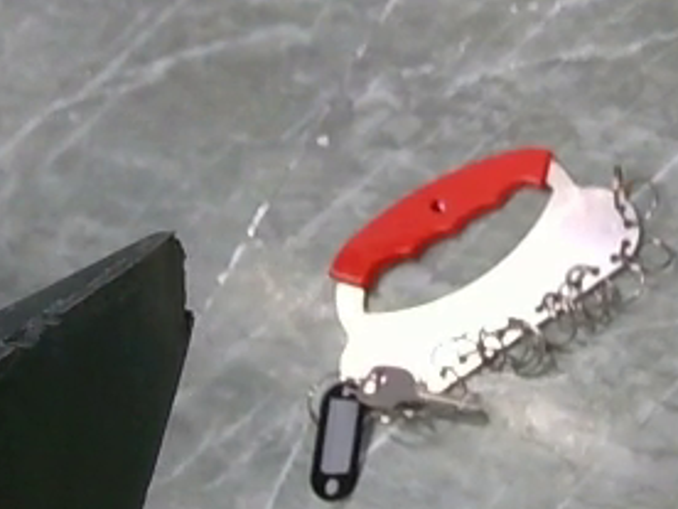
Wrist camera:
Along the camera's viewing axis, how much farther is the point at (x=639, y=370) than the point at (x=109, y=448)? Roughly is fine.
The point at (x=639, y=370) is more remote from the camera than the point at (x=109, y=448) by 27 centimeters.

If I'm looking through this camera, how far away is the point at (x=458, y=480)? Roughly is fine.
The distance between the lens and the point at (x=458, y=480) is 41 centimeters.

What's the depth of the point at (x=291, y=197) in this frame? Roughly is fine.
From the lens, the point at (x=291, y=197) is about 50 centimeters away.

